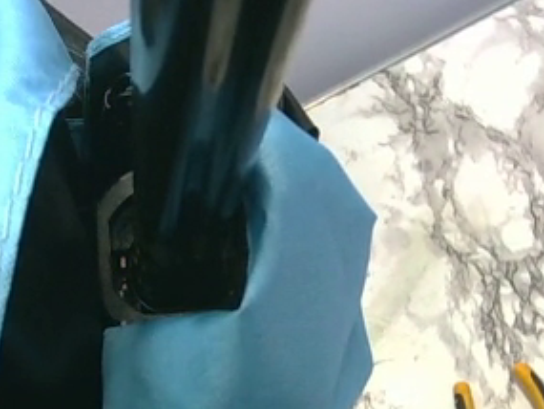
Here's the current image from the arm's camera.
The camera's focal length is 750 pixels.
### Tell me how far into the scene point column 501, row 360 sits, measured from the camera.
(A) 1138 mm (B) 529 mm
(B)

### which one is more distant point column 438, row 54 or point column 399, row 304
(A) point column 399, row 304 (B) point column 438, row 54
(B)

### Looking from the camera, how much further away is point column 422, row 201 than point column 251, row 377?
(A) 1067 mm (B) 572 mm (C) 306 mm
(B)

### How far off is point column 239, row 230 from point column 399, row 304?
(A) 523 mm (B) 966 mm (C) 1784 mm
(A)

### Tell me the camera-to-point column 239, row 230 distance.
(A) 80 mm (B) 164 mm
(A)

